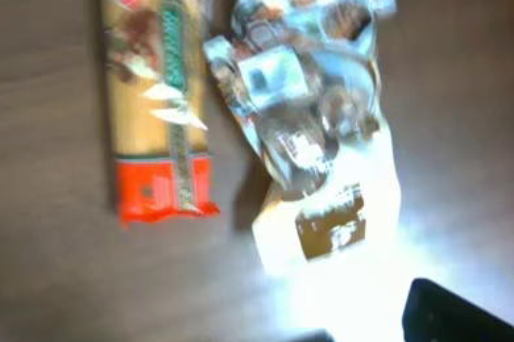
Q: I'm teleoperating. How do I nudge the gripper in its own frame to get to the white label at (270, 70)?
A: Right by 6.4 centimetres, down by 2.6 centimetres, forward by 29.3 centimetres.
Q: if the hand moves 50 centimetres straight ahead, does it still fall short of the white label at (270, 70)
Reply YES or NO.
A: NO.
